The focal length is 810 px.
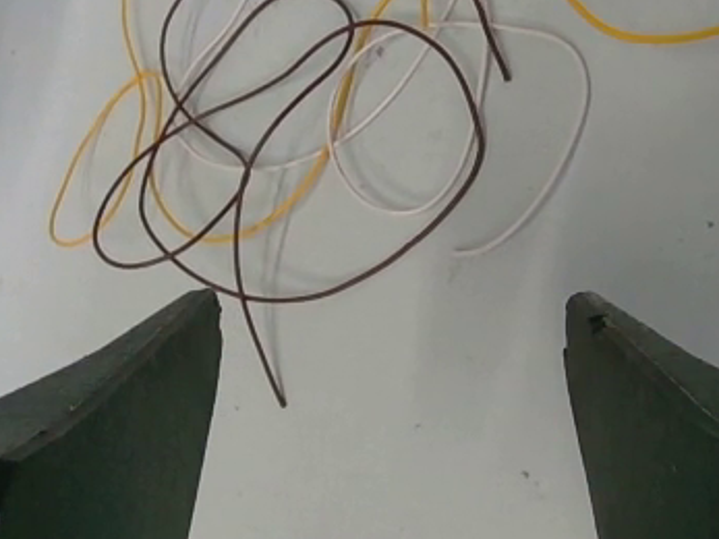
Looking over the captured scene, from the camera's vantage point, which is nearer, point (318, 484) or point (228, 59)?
point (318, 484)

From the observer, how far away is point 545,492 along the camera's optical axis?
0.234 metres

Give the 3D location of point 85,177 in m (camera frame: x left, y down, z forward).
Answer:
(0.129, -0.044, 0.388)

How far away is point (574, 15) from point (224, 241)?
0.527ft

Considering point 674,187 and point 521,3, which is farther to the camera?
point 521,3

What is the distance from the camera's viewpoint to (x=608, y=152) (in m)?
0.224

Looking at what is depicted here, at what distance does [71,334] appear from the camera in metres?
0.391

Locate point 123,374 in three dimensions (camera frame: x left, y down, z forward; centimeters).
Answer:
(2.9, 1.3, 10.3)

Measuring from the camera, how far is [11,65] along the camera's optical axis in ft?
1.435

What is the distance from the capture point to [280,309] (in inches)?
11.93

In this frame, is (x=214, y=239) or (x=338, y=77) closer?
(x=338, y=77)

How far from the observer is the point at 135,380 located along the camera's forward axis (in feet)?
0.342

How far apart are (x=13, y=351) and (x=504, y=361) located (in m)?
0.284

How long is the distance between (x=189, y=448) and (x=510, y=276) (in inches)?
5.34

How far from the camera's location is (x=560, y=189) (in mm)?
233

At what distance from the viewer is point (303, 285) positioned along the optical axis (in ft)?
0.972

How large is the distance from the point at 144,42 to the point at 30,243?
0.411 ft

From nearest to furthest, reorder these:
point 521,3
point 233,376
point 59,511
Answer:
point 59,511 → point 521,3 → point 233,376

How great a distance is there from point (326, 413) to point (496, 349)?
7.3cm

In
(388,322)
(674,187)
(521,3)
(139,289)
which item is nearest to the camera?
(674,187)

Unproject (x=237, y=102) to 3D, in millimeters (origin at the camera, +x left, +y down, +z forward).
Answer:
(48, -66, 321)

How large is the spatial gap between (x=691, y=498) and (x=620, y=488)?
28 millimetres

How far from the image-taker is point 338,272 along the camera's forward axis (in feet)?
0.936
